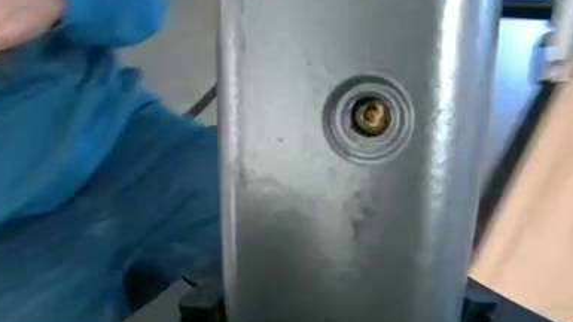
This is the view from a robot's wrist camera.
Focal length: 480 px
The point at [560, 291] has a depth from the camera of 35 cm.
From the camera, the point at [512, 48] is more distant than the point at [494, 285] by 20 cm.
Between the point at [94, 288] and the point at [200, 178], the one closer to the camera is the point at [94, 288].
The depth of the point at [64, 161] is 57 cm.
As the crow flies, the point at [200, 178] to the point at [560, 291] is 43 cm.
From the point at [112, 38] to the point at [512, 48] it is 48 cm.
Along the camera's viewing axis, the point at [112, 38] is 59 cm out.
